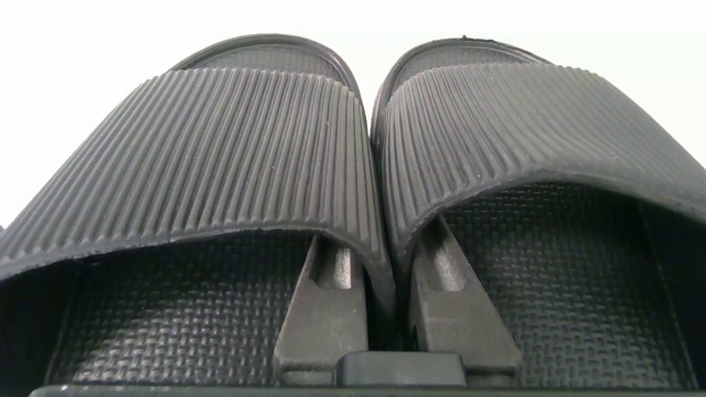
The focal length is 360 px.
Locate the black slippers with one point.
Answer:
(265, 143)

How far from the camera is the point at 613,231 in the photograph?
0.100m

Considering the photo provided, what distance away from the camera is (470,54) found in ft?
0.479

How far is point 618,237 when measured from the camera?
0.100m

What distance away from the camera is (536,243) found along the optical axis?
0.329ft

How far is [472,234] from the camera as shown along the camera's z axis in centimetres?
10.0

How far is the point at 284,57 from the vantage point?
0.454 ft

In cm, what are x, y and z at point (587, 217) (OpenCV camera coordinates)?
(6.8, 0.6, 10.2)

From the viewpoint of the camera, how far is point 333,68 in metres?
0.135

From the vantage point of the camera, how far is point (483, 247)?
0.100m

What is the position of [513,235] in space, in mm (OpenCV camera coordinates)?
(46, 11, 102)
